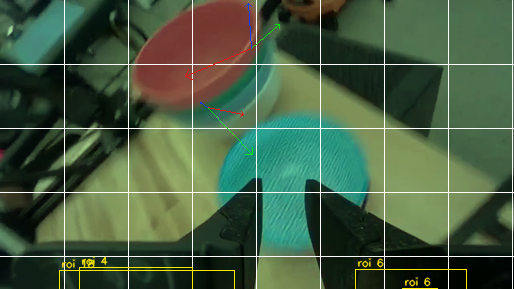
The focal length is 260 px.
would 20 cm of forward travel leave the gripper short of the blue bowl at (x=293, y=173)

No

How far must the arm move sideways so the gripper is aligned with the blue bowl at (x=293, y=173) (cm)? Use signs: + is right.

+1.8

